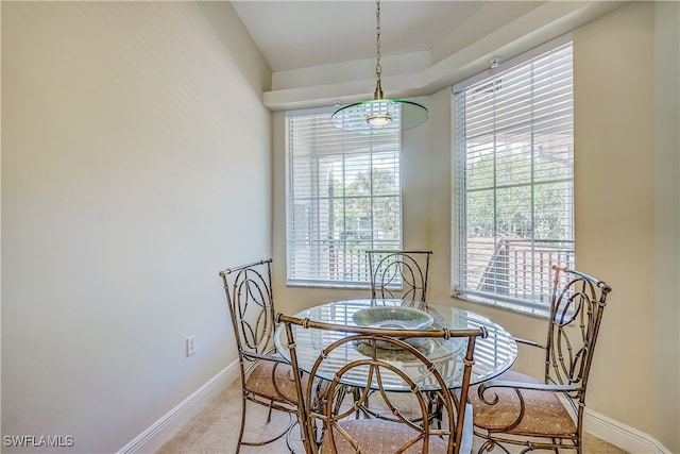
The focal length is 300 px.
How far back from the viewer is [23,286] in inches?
44.5

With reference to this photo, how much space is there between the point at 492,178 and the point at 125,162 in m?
2.44

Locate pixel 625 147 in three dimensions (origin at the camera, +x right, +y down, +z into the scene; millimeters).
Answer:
(1608, -449, 1668)

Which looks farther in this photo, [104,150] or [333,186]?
[333,186]

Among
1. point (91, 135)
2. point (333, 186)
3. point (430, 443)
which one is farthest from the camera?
point (333, 186)

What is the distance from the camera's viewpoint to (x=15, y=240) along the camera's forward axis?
3.62ft

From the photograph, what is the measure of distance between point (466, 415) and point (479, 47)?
91.7 inches

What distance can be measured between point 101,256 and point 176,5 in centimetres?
158

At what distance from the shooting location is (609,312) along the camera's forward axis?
1.73 meters

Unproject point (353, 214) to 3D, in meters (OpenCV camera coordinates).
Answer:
(0.13, -0.13, 2.94)

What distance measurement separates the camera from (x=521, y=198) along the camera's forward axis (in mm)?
2148

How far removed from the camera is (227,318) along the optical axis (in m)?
2.38

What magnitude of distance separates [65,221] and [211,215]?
956 mm

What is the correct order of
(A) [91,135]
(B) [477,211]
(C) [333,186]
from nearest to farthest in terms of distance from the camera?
(A) [91,135], (B) [477,211], (C) [333,186]

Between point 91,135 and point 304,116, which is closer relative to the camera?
point 91,135

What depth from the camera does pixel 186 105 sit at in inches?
76.4

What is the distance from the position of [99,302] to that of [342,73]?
2621mm

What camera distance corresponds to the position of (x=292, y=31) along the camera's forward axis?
263cm

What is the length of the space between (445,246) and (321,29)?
2180mm

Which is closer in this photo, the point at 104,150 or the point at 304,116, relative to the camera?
the point at 104,150

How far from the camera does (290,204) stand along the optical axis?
3076 millimetres

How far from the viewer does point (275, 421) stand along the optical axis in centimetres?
191

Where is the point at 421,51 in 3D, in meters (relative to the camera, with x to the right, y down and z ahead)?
(0.73, -1.57, 2.66)
